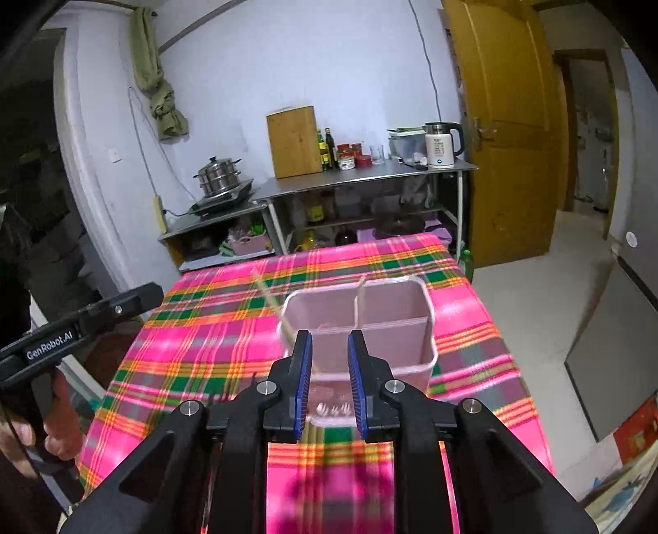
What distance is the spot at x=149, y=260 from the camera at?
That's 1.22 m.
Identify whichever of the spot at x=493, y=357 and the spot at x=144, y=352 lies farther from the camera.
Probably the spot at x=144, y=352.
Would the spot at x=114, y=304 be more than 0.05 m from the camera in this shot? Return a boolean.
True
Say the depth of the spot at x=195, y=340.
Close to 0.45 m.
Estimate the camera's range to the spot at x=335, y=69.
The camera is 1.18 m from the spot at x=335, y=69.
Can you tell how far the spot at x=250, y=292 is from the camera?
Somewhere near 0.56 m.
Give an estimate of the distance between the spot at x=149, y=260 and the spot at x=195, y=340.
Straight line: 1.12 m.
